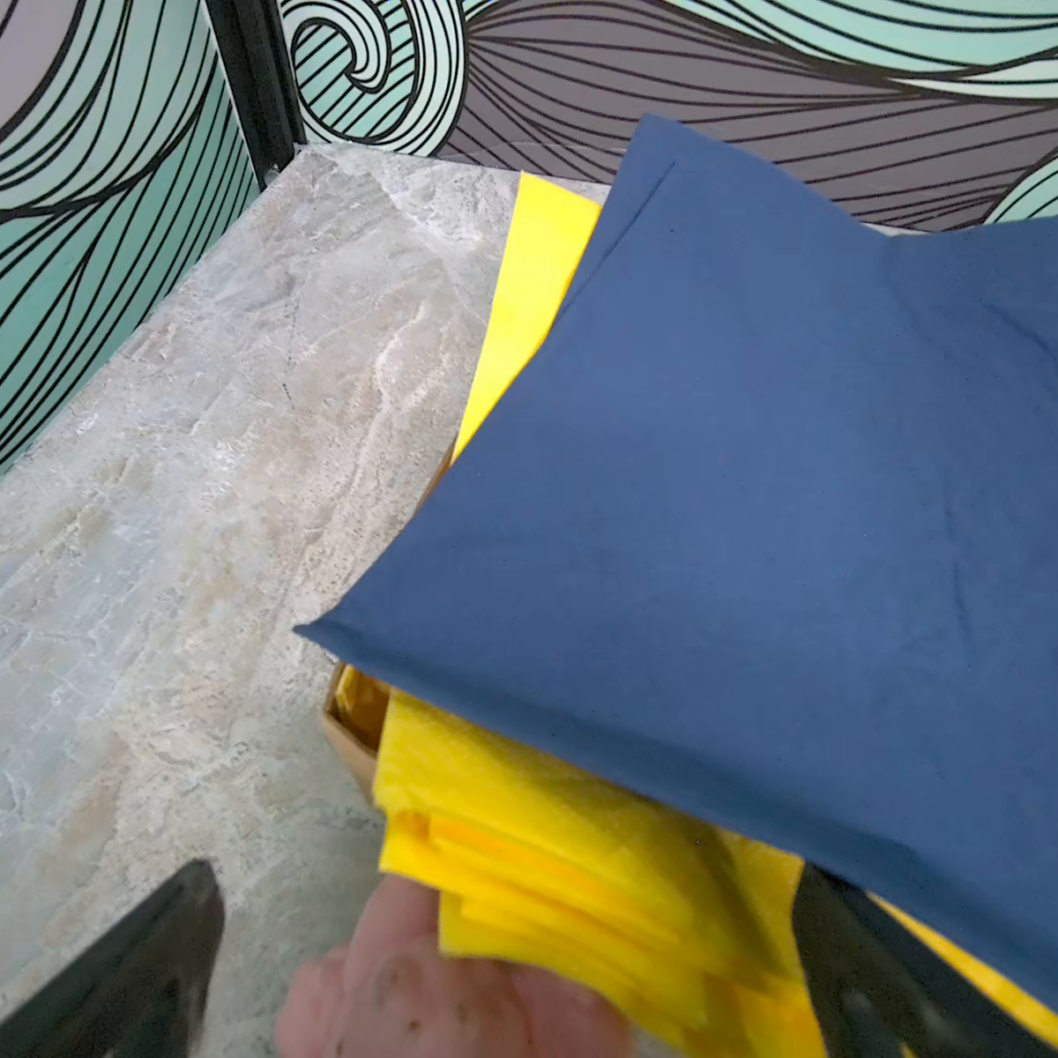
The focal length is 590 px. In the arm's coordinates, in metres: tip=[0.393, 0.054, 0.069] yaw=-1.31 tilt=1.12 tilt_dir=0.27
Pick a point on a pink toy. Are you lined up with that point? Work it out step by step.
Pink toy: at (382, 1001)
Spot straight below the gripper: (502, 888)
Error right in the image: about -0.022 m
Error up in the image: about -0.013 m
Image right, in the arm's axes = (cos(yaw), sin(yaw)) = (cos(-1.31), sin(-1.31)) = (0.258, -0.966)
Image up, in the arm's axes = (-sin(yaw), cos(yaw)) = (0.966, 0.258)
Move = error right * image right + error up * image up = -0.022 * (0.258, -0.966) + (-0.013) * (0.966, 0.258) = (-0.018, 0.018) m
Target = tip + move = (0.393, 0.054) + (-0.018, 0.018) = (0.375, 0.072) m
Distance to move = sqrt((-0.018)^2 + 0.018^2) = 0.025 m
Lined up (within 0.02 m)? 0.025 >= 0.02, so no
